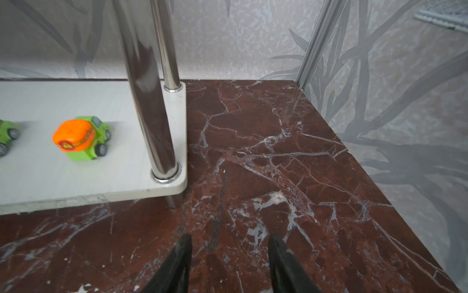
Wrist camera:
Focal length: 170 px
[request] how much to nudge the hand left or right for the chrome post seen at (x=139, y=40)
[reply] left: 0.044 m
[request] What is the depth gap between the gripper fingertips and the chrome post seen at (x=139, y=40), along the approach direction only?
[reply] around 0.036 m
